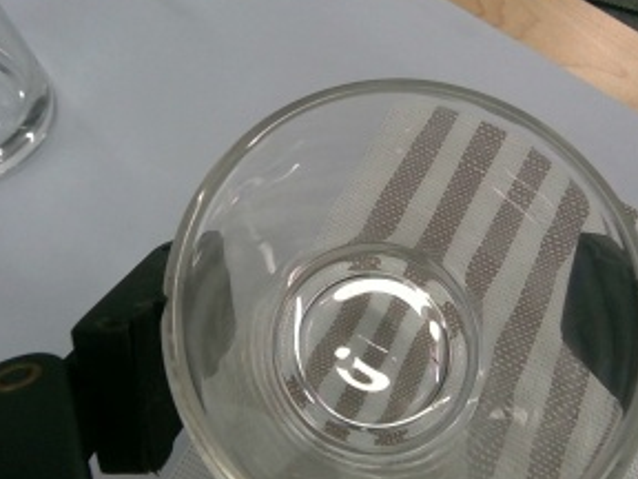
- Would the point at x=122, y=138 be more than 40 centimetres from the camera in this shot?
- no
- Which is farther away in this picture, the point at x=548, y=41 or the point at x=89, y=94?
- the point at x=548, y=41
- So how far away from us is the point at x=142, y=18 in this picture?
- approximately 21.9 centimetres
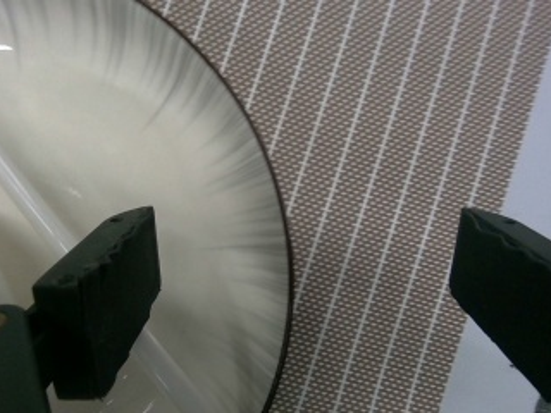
- Would the point at x=422, y=222 be more than 21 centimetres from the camera in this shot?
- no
- So how far away from us is the point at x=343, y=389 in this picture?
- approximately 13.5 centimetres
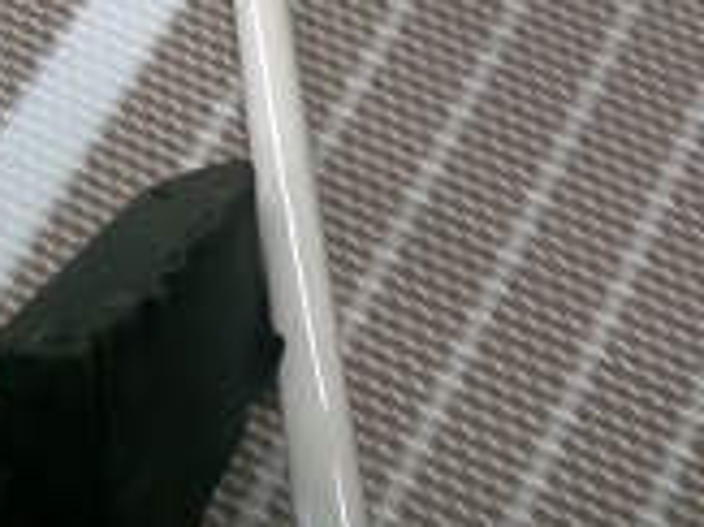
- Would the point at x=645, y=438 be more than 15 centimetres from the camera in this shot?
- no
- So how far away from us is the point at x=360, y=41 in this picture?
- approximately 11.4 centimetres
